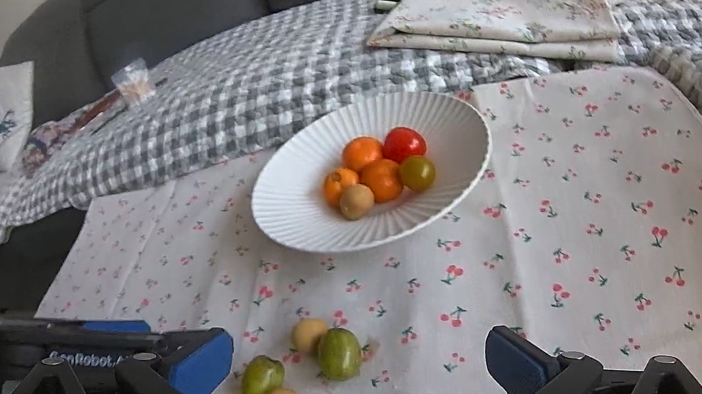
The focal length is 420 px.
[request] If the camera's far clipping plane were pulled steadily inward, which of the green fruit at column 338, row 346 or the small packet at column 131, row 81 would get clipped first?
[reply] the small packet
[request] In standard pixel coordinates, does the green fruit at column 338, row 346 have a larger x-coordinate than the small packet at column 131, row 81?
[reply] yes
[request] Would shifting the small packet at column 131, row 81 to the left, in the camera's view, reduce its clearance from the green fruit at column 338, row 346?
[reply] no
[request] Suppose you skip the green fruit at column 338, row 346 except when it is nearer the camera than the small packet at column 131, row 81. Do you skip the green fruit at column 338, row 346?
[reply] no
